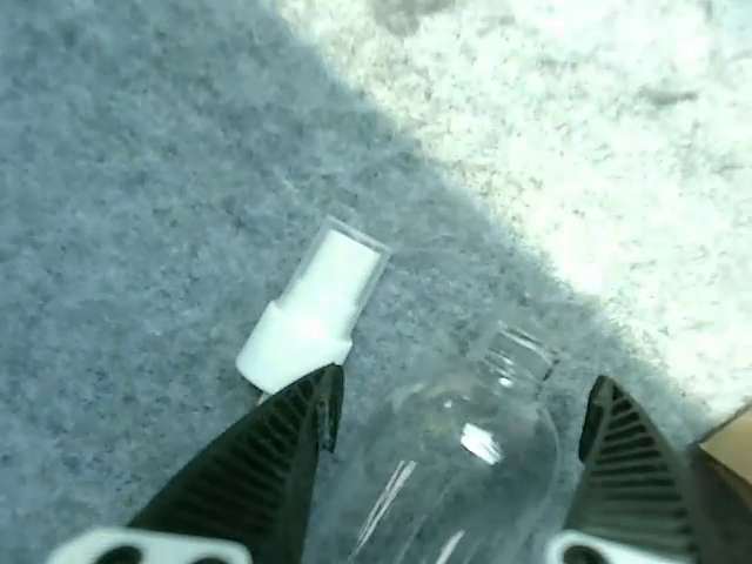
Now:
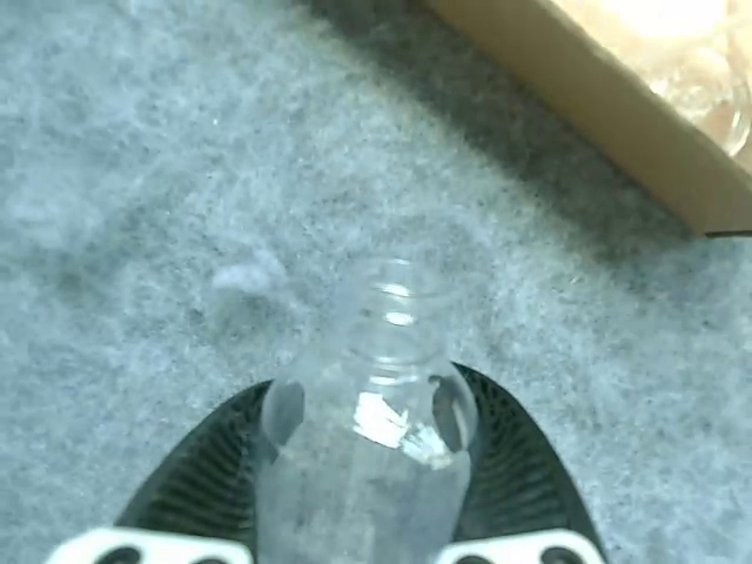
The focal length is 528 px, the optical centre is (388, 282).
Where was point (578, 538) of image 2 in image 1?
on the gripper
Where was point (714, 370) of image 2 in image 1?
out of view
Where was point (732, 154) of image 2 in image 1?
out of view
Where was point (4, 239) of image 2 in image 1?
out of view
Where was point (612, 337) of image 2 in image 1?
out of view
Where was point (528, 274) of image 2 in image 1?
out of view
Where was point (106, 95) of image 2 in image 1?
out of view
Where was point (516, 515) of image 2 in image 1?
on the gripper
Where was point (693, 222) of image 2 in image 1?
out of view
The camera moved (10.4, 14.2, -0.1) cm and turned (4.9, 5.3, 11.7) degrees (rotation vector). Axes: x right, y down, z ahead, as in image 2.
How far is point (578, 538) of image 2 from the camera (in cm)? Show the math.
Same point in image 1: it moves with the camera, so can't triangulate
Depth ~ 7.5 cm
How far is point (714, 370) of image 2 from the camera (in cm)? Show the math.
Same point in image 1: out of view, so can't triangulate
Depth ~ 14.6 cm
